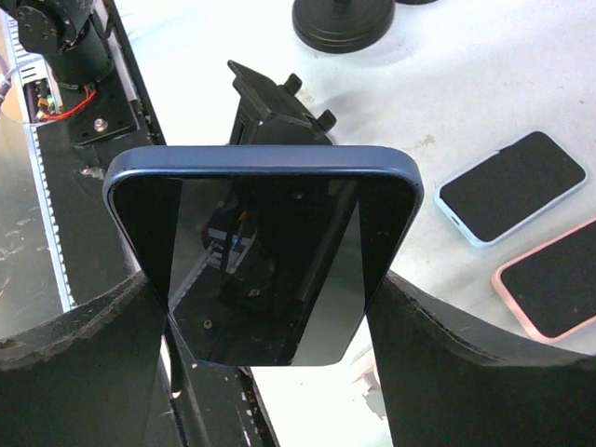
Q1. Farther one, the surface at (308, 48) or the surface at (526, 369)?
Options: the surface at (308, 48) | the surface at (526, 369)
A1. the surface at (308, 48)

Q2. What's the depth to the surface at (90, 111)?
Options: 24 inches | 17 inches | 35 inches
A2. 17 inches

Q3. Camera distance of the surface at (154, 326)?
Options: 11 inches | 5 inches | 49 inches | 23 inches
A3. 5 inches

Q4. What's the distance to the surface at (243, 136) from the camera position?
Options: 44 inches | 14 inches | 25 inches
A4. 14 inches

